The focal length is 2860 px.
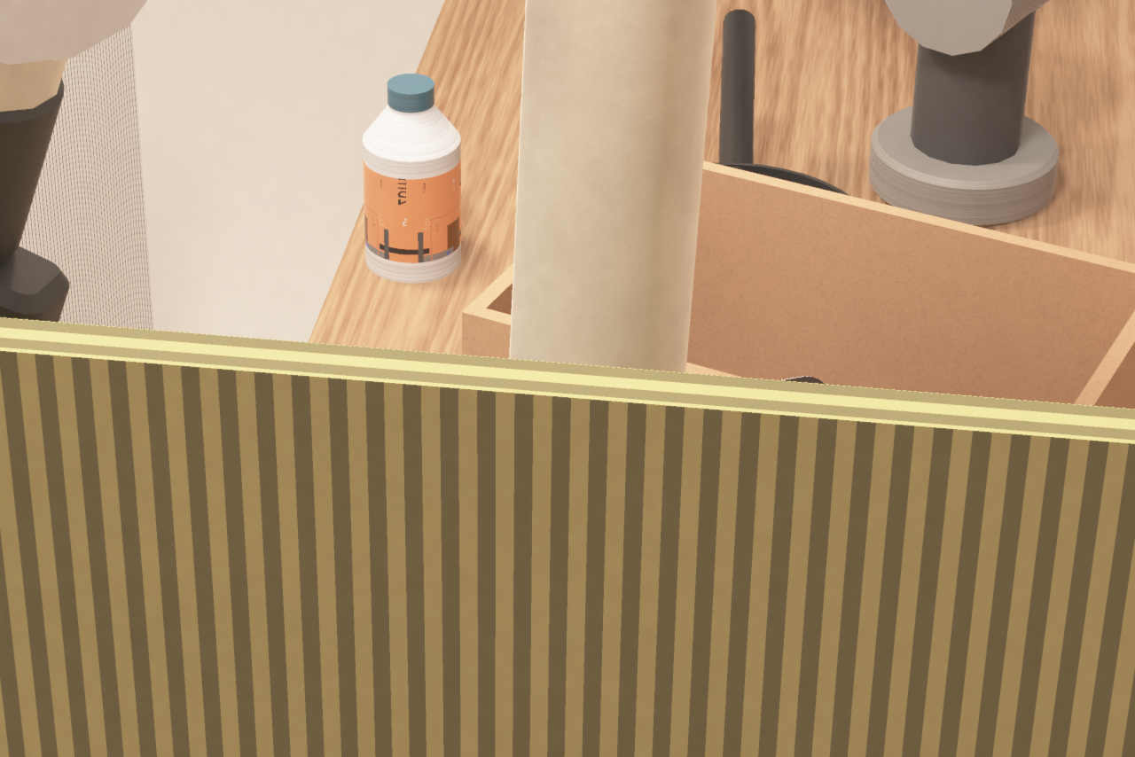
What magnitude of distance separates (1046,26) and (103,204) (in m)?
0.814

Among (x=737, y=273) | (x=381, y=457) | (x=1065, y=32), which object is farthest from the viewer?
(x=1065, y=32)

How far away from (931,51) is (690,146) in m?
0.878

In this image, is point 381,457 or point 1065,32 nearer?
point 381,457

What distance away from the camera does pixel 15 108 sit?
0.948 m

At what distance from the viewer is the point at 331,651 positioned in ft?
3.148

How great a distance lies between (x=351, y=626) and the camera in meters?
0.953

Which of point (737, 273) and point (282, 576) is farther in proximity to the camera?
point (737, 273)

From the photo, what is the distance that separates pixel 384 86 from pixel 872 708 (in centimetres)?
295.1

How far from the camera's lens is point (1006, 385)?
4.935ft

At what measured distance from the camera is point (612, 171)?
1051 mm

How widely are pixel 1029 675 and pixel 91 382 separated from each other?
1.037 ft

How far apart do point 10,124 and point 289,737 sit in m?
0.228

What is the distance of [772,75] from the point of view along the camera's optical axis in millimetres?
2123

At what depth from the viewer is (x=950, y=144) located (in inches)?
75.84

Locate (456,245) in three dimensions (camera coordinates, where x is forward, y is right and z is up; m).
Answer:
(1.862, -0.072, 0.086)

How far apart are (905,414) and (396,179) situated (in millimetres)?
963

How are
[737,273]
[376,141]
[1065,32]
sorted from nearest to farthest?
[737,273]
[376,141]
[1065,32]

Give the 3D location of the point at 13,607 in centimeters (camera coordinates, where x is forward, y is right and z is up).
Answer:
(96.7, -18.7, -7.7)

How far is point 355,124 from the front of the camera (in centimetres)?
373.5

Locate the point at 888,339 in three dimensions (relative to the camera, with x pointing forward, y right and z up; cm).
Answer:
(152.4, 17.1, 2.1)

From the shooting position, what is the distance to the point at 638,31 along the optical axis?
1.023m

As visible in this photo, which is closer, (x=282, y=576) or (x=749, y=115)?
(x=282, y=576)
